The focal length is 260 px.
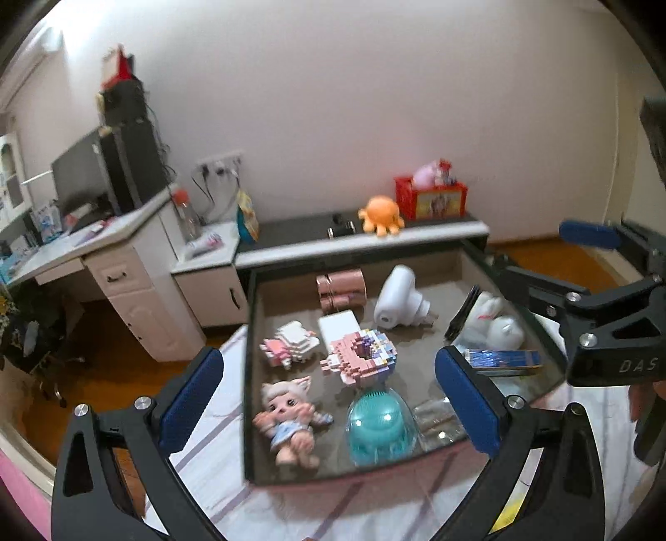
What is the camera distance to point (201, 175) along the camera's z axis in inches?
42.66

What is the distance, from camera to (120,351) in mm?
1131

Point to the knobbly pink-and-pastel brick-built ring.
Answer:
(363, 354)

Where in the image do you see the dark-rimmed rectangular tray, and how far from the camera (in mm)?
(249,375), 194 mm

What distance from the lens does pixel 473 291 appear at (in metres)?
0.28

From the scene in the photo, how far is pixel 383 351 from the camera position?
7.96 inches

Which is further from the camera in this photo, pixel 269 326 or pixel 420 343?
pixel 269 326

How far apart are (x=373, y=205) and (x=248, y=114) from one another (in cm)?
70.8

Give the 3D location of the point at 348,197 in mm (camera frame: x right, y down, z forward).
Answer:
(110, -390, 1272)

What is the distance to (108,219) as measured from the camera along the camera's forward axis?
0.82 meters

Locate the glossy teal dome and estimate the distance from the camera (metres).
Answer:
[380,425], 0.166 metres

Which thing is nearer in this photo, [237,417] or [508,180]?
[237,417]

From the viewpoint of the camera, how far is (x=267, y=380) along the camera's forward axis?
0.22m

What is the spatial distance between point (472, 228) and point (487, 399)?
3.942ft

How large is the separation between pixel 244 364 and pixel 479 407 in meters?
0.18

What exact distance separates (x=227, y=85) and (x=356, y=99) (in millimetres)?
595

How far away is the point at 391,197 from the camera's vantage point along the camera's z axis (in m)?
1.29

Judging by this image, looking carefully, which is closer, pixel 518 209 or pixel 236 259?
pixel 236 259

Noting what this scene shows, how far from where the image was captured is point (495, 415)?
0.190ft

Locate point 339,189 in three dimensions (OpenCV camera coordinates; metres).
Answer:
(0.066, -0.422, 1.242)
